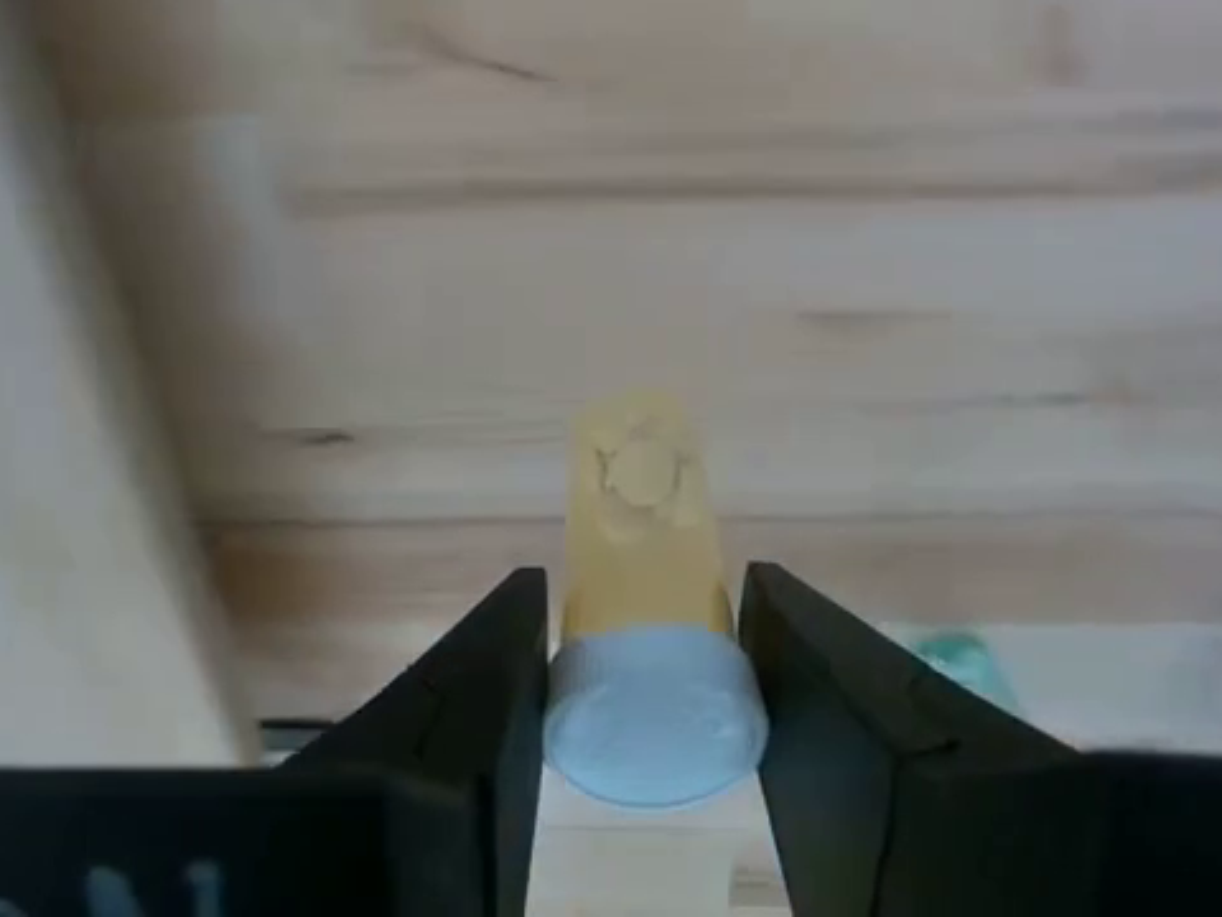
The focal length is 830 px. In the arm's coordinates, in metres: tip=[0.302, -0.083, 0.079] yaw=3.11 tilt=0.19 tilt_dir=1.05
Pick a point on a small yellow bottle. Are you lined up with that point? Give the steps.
Small yellow bottle: at (637, 551)
Spot straight below the gripper: (637, 599)
Gap right in the image ≈ 0.000 m
Gap up in the image ≈ 0.007 m
Image right, in the arm's axes = (cos(yaw), sin(yaw)) = (cos(3.11), sin(3.11)) = (-1.000, 0.032)
Image up, in the arm's axes = (-sin(yaw), cos(yaw)) = (-0.032, -1.000)
Move = gap right × image right + gap up × image up = 0.000 × (-1.000, 0.032) + 0.007 × (-0.032, -1.000) = (0.000, -0.007) m
Target = tip + move = (0.302, -0.083) + (0.000, -0.007) = (0.302, -0.090) m
Length of the move = √(0.000² + (-0.007)²) = 0.007 m
Lined up (within 0.02 m)? 0.007 < 0.02, so yes
